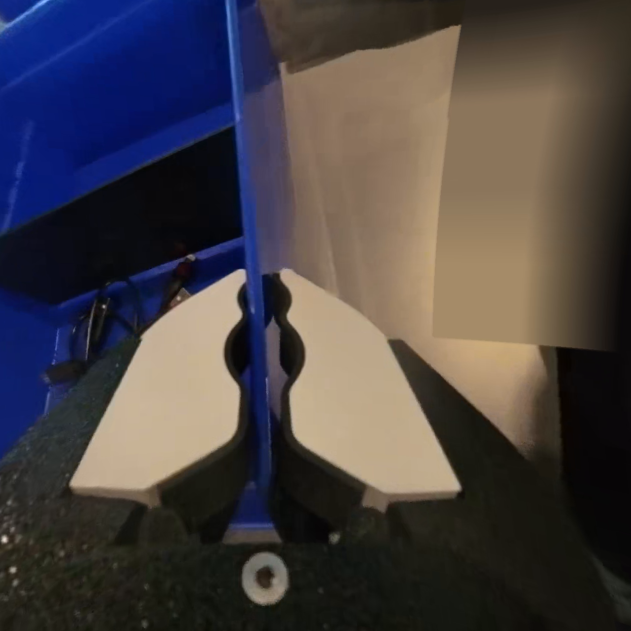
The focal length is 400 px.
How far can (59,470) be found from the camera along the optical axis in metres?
0.06

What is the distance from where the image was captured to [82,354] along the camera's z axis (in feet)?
0.79

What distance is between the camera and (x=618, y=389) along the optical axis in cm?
18.9

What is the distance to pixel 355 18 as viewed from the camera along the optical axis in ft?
0.94

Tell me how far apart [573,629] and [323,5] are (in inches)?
14.50

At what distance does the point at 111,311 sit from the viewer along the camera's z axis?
24.4cm

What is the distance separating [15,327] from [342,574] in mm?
272

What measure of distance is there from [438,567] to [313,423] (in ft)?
0.10

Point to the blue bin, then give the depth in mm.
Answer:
(115,115), 280 mm

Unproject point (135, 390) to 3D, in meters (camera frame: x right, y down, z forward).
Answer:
(-0.037, 0.015, 0.077)

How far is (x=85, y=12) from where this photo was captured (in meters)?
0.22

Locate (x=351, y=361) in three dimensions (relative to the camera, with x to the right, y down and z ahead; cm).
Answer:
(0.7, 1.0, 9.1)

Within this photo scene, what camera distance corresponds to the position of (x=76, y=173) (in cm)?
30.6

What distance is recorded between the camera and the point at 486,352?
8.29 inches
